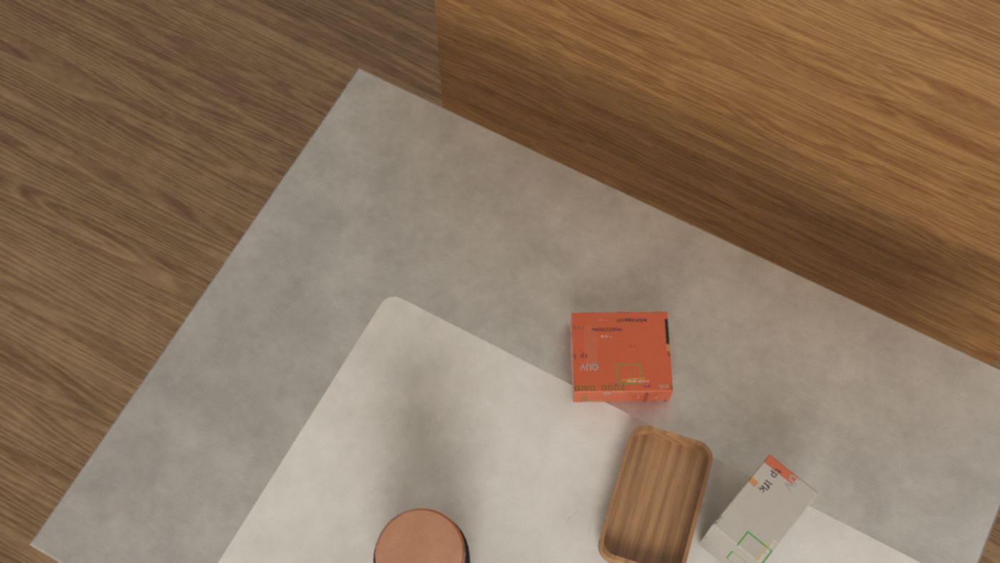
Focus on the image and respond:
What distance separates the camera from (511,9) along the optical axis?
1.33 meters

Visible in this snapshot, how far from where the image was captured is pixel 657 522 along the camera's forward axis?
106.5 cm

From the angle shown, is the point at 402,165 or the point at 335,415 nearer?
the point at 335,415

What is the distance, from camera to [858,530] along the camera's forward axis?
1.07 meters

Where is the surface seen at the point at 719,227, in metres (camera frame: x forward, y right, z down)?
(1.506, 0.263, -0.065)

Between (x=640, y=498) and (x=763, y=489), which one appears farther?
(x=640, y=498)

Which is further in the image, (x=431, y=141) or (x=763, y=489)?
(x=431, y=141)

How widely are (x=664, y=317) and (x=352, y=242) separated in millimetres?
298

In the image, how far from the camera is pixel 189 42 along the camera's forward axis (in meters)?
2.28

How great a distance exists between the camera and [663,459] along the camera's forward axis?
1.09 m

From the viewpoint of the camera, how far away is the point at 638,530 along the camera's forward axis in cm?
106.2

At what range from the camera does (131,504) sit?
1074mm

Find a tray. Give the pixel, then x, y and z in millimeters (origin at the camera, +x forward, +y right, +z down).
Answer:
(656,498), at (1073, 133, 185)

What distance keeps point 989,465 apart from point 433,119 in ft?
1.97

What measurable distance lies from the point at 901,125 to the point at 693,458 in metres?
0.37

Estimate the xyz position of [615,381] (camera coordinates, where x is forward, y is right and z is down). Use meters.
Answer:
(1.089, 0.100, 0.086)

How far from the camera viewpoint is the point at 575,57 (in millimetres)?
1350

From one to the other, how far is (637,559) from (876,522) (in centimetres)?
20.8
